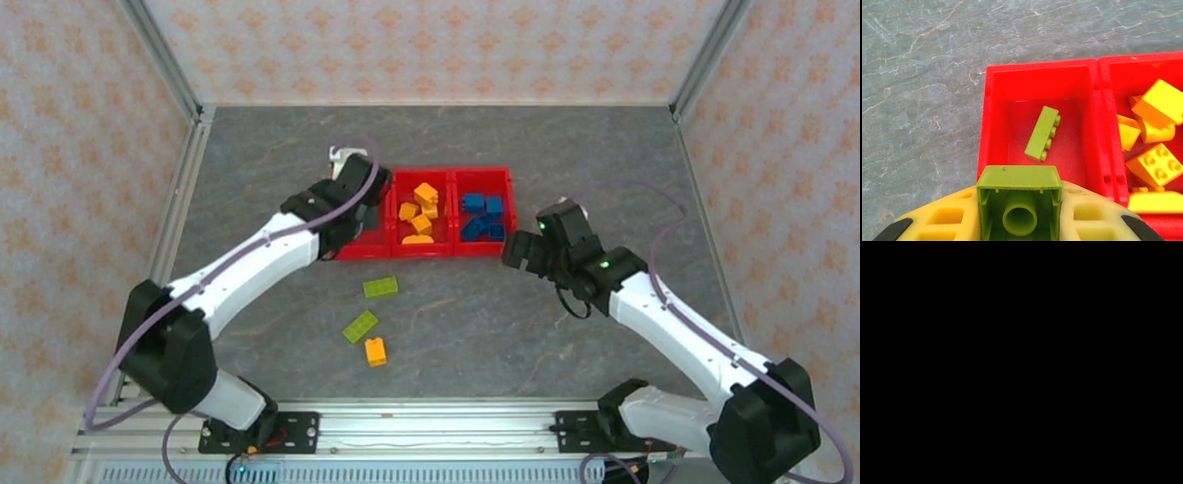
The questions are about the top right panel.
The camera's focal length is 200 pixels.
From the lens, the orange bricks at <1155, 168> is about 0.197m away.
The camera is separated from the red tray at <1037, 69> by 0.212m.
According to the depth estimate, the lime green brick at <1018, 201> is 0.074m from the camera.
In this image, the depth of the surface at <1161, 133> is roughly 0.227m.
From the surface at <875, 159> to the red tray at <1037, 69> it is 0.274m.
